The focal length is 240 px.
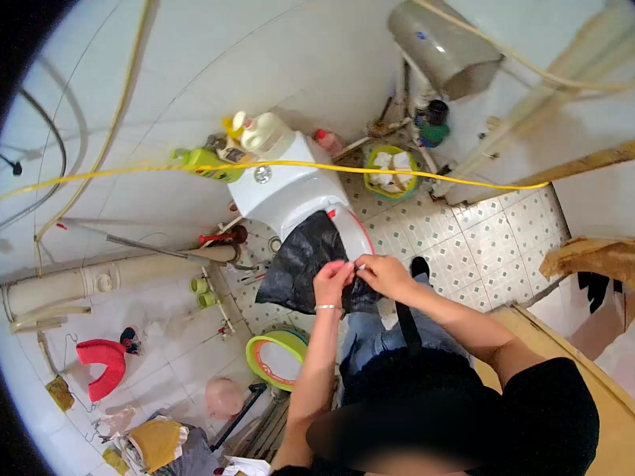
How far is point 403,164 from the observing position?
1.023 m

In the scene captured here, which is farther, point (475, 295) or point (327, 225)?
point (475, 295)

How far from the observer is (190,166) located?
662mm

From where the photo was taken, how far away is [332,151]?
3.537ft

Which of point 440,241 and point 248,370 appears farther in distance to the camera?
point 248,370

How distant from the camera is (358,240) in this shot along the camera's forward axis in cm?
94.7

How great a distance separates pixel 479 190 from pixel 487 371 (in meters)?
0.943

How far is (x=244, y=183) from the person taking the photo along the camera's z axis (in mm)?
854

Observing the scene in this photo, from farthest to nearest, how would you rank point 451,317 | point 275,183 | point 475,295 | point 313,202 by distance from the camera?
point 475,295 → point 313,202 → point 275,183 → point 451,317

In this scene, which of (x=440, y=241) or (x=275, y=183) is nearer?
(x=275, y=183)

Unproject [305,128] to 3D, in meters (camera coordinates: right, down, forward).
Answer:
(-0.059, -0.434, 0.897)

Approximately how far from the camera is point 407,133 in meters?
1.251

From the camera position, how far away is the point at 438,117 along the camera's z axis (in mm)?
645

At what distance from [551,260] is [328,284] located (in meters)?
1.509

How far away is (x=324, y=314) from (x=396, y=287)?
144 mm

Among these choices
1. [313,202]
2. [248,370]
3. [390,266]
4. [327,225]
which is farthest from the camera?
[248,370]

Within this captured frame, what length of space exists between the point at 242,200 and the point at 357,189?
0.720 m

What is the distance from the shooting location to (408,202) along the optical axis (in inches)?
50.05

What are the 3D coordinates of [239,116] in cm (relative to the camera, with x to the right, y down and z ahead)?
(-20.8, -30.8, 54.7)

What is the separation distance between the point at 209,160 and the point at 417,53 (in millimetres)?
637

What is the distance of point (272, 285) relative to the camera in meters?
0.640

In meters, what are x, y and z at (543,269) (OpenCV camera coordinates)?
(1.380, 0.176, 1.012)

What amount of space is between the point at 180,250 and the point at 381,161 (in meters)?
1.112
